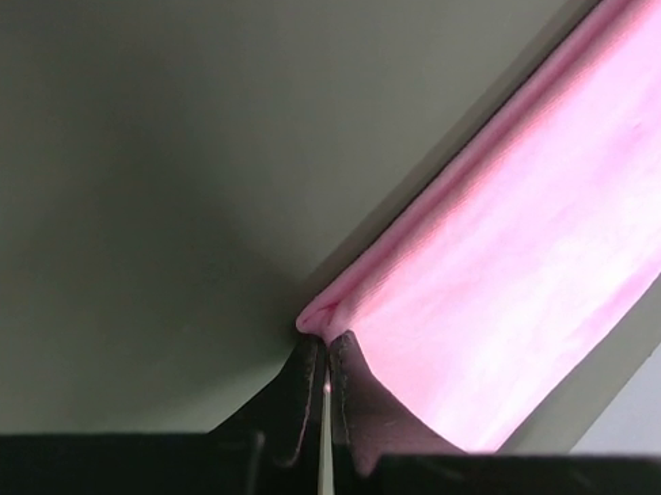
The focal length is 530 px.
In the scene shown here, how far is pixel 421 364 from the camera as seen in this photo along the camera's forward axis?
186mm

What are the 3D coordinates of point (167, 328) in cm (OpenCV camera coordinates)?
(-3.5, 1.8, 11.4)

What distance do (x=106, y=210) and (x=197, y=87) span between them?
0.086 feet

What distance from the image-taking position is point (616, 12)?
157mm

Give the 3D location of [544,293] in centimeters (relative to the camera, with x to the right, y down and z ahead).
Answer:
(9.3, 2.0, 23.0)

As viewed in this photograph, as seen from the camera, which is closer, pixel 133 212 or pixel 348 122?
pixel 133 212

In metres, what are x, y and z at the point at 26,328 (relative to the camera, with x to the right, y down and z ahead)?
(-0.054, 0.014, 0.092)

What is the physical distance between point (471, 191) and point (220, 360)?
82 millimetres

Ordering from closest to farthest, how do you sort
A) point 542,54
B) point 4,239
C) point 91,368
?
1. point 4,239
2. point 91,368
3. point 542,54

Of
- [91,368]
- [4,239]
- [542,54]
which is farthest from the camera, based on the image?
[542,54]

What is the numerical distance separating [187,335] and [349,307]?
4.4cm

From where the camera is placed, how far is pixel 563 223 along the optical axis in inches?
7.91

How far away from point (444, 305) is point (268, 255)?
75 millimetres

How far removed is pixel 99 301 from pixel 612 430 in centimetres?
79.6

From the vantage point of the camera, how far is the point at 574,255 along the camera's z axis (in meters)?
0.227

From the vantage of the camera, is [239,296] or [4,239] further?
[239,296]

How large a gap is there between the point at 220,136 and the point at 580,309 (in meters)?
0.242

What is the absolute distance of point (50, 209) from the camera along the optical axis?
8.4cm

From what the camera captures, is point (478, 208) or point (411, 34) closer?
point (411, 34)

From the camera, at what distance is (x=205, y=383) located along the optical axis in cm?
13.2

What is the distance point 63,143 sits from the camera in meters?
0.081

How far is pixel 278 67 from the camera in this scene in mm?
99

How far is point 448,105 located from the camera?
0.448 feet
